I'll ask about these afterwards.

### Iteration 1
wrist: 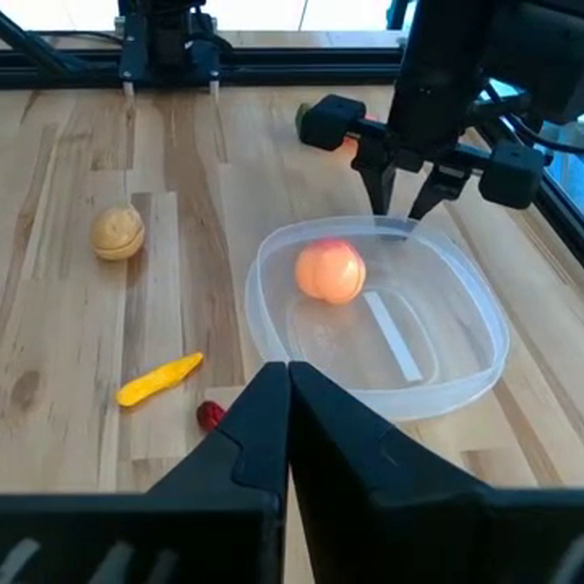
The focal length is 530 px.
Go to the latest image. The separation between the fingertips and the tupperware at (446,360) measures 12.5 inches.

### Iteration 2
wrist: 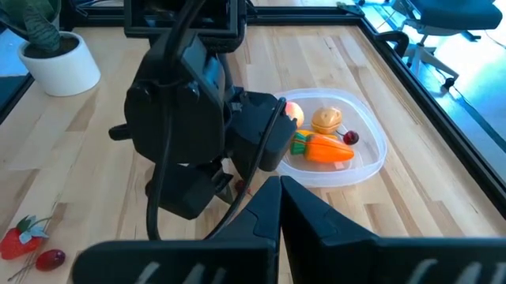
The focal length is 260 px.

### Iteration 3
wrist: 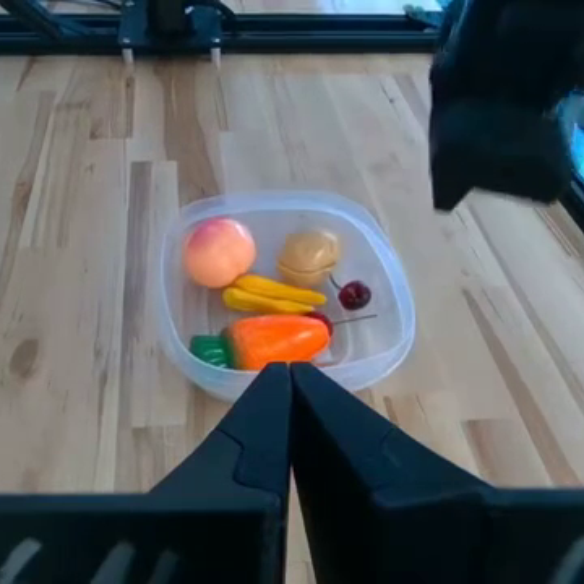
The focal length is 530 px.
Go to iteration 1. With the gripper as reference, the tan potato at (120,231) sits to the left.
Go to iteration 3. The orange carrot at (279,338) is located 9.0 inches from the end effector's fingertips.

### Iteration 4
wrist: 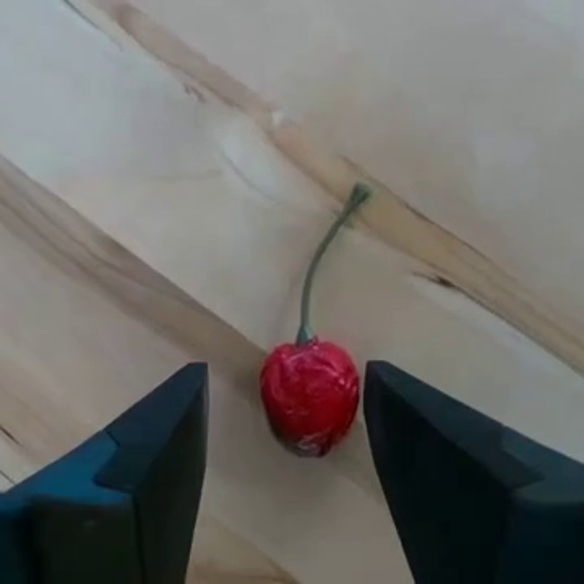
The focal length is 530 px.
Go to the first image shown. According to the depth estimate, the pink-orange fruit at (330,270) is 16.1 inches from the camera.
